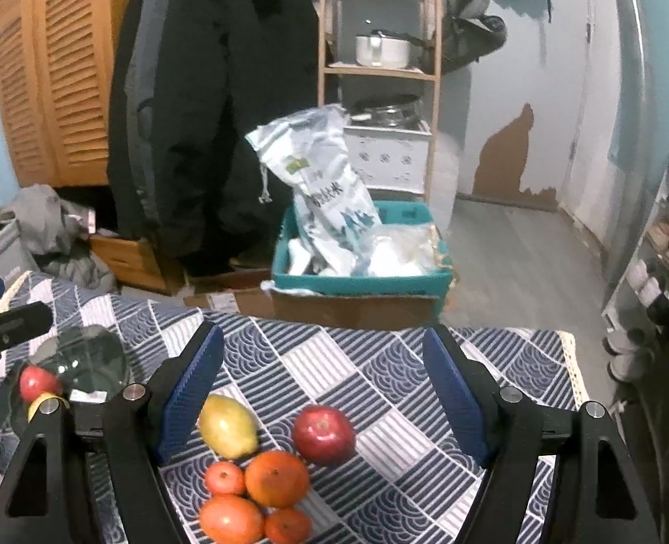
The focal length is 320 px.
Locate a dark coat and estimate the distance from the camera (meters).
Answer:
[212,106], 0.555 meters

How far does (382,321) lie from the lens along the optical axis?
66.5 centimetres

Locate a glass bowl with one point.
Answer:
[92,362]

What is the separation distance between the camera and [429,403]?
0.385m

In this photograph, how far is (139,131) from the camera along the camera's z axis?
0.564 meters

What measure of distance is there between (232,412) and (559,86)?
1855mm

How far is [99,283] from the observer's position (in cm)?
91.3

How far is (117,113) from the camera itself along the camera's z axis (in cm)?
56.5

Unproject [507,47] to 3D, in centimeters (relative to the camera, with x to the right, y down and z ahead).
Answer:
(84.5, -103.7, 108.6)

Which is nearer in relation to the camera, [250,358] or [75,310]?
[250,358]

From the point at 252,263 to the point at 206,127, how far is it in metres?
0.500

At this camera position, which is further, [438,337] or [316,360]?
[316,360]

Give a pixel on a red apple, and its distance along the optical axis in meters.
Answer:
(323, 435), 0.305 meters

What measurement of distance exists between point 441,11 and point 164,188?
771 millimetres

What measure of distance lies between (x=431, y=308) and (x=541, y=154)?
4.513 ft

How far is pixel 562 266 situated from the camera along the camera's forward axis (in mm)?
1192

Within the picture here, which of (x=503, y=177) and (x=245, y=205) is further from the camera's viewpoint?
(x=503, y=177)

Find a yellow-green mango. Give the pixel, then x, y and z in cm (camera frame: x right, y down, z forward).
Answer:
[227, 424], at (-11.1, 16.4, 30.2)

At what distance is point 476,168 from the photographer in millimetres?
1528

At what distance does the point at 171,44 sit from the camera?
1.547 feet

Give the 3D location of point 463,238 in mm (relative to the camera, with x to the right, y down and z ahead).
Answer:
(583, -143, 1368)
